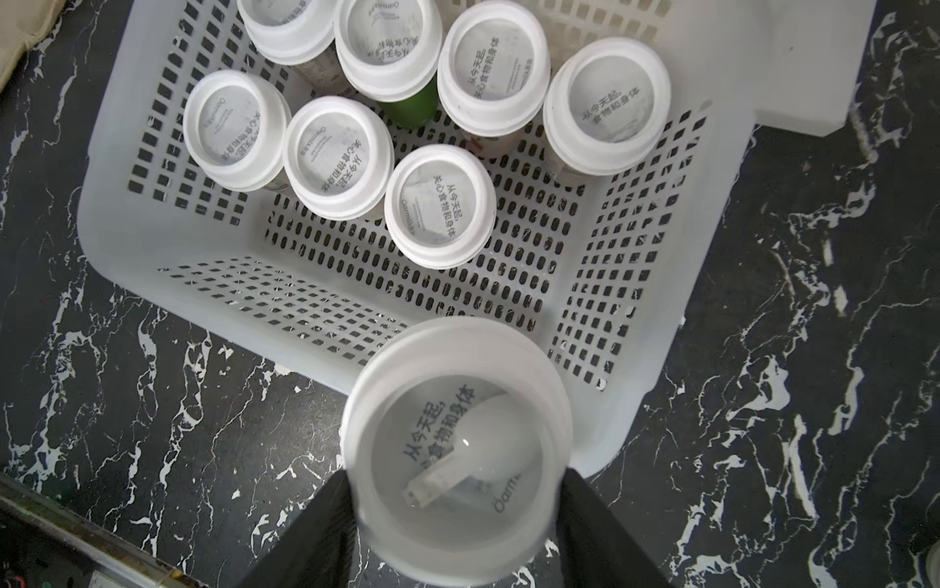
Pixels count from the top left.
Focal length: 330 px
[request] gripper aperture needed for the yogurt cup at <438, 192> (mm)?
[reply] 69
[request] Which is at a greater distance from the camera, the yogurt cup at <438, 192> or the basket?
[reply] basket
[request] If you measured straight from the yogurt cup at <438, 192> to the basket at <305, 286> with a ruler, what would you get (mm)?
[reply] 138
